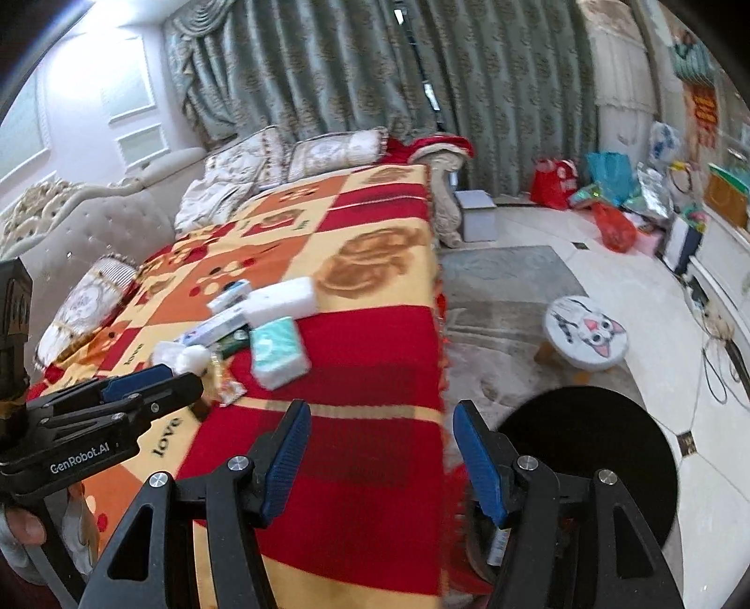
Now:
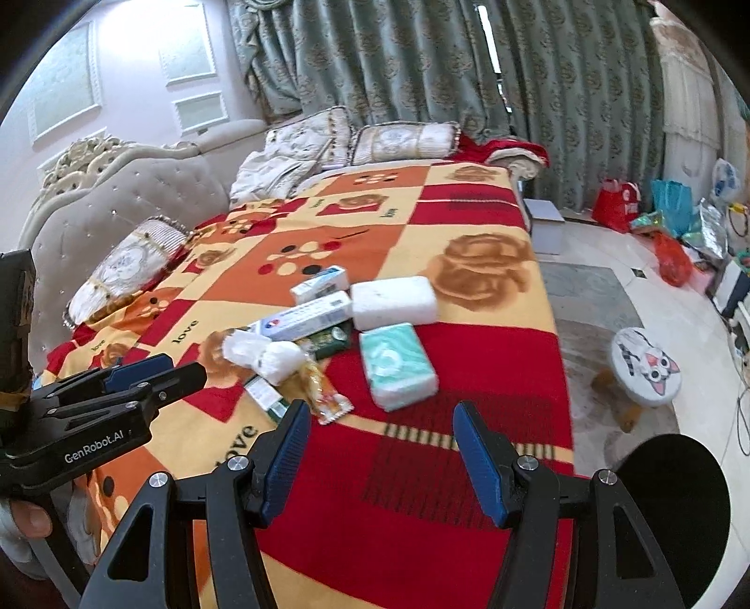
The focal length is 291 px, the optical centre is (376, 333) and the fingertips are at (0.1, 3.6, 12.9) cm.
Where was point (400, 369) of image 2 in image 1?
[272, 352]
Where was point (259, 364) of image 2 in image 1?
[176, 365]
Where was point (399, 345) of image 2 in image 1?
[274, 334]
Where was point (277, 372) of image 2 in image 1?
[188, 368]
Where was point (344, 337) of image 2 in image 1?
[245, 337]
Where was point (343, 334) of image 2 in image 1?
[245, 334]
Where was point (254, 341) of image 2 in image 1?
[175, 349]
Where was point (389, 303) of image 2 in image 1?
[274, 303]
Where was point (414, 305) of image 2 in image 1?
[295, 301]
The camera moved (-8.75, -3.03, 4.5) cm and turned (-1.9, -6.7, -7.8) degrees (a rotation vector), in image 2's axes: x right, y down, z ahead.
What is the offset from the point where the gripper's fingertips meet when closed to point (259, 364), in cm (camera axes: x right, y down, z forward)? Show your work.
Same point in image 1: (176, 365)
Lens distortion: too large to triangulate
Depth by eye: about 24.7 cm
Right of the camera: about -10.6 cm
Down from the camera: about 2.8 cm
From the fingertips = (right, down, depth) - fingertips = (-10.6, 2.8, 24.7) - (0.1, 3.6, 12.9) = (-10.7, -0.8, 11.8) cm
Between the fingers? no
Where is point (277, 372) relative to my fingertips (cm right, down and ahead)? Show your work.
Same point in image 1: (188, 368)
Lens distortion: too large to triangulate
Depth by eye: about 23.9 cm
Right of the camera: about -8.5 cm
Down from the camera: about 3.3 cm
From the fingertips = (right, down, depth) - fingertips = (-8.5, 3.3, 23.9) - (0.1, 3.6, 12.9) = (-8.6, -0.3, 11.0) cm
Between the fingers? no
